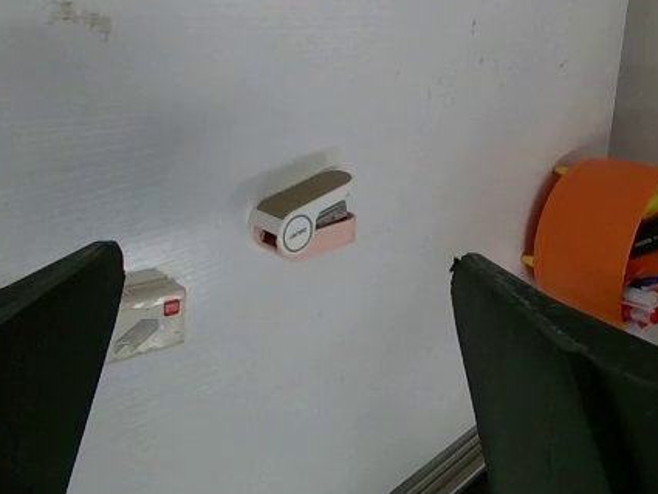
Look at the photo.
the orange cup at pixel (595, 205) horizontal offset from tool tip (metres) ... 0.246 right
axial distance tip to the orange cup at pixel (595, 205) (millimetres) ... 235
